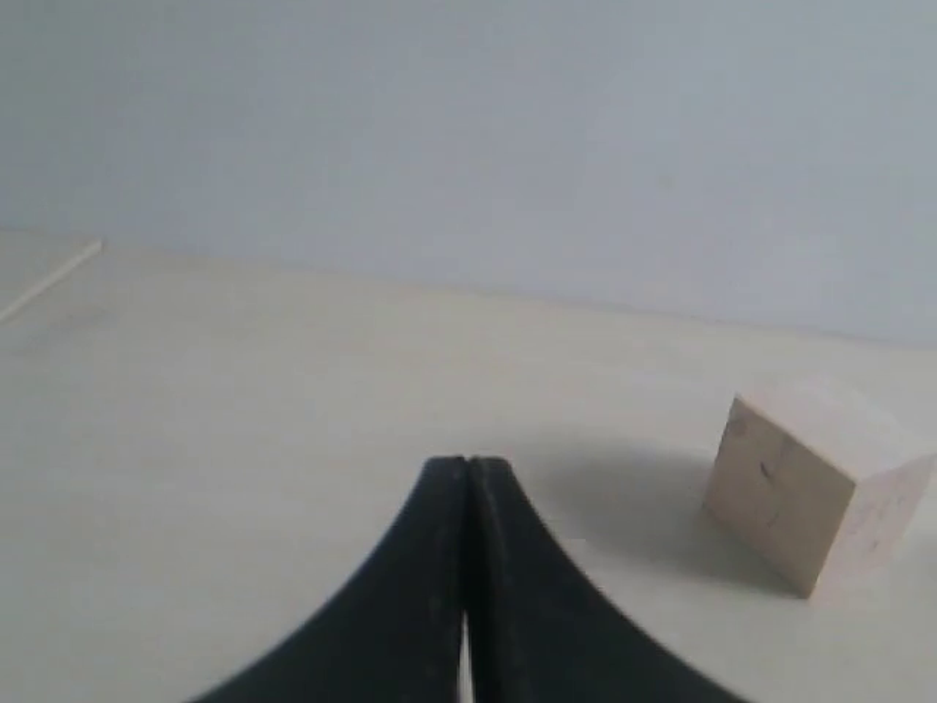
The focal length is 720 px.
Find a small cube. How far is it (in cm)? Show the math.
Location: (817, 482)
Endpoints: (758, 551), (866, 399)
Span in pixels = sqrt((866 - 758)^2 + (551 - 399)^2) = 186 px
True span ≈ 10.5 cm
Distance = focal length * true span / span in pixels = 720 * 10.5 / 186 = 40.6 cm
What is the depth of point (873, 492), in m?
0.37
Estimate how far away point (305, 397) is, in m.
0.50
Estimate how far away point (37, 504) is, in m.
0.39
